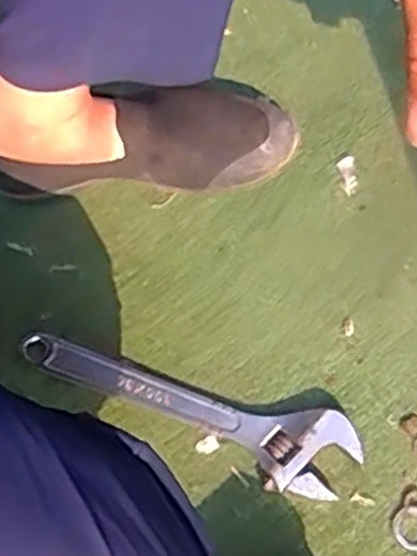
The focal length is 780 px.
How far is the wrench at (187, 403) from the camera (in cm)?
62.3
